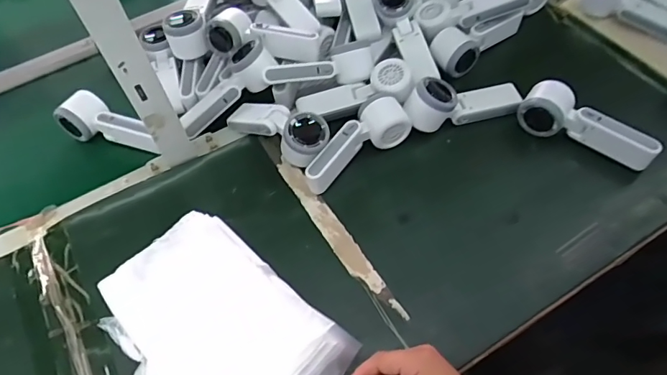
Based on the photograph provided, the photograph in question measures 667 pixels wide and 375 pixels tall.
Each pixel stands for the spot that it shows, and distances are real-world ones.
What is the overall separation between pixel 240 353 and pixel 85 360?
17.6 cm

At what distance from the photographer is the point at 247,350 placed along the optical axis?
0.477m

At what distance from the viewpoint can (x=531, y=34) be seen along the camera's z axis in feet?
2.361

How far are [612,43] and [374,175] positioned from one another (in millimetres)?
403

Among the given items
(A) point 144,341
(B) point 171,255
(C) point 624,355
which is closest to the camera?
(A) point 144,341

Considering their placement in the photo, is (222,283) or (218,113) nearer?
(222,283)

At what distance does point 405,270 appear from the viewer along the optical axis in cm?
73.6

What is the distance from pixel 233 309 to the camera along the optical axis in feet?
1.644

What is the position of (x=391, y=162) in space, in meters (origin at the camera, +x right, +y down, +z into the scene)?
(0.079, -0.034, 0.656)

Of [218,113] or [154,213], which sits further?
[218,113]

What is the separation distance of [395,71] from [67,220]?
1.535 feet

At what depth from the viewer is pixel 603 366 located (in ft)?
3.399

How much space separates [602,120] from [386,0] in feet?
1.074

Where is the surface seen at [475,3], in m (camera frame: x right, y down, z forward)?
(0.205, -0.266, 0.693)

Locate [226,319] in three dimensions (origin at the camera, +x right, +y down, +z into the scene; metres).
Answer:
(-0.111, 0.136, 0.495)

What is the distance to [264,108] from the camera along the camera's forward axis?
647 mm

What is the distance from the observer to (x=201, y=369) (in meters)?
0.465

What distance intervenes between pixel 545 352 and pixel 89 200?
1019 millimetres

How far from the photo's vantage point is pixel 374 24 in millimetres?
717

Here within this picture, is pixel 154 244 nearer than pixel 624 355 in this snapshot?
Yes

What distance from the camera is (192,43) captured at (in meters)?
0.707

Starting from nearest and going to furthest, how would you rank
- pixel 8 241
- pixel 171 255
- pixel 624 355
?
pixel 171 255
pixel 8 241
pixel 624 355

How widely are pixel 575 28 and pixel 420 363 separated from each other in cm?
59.5
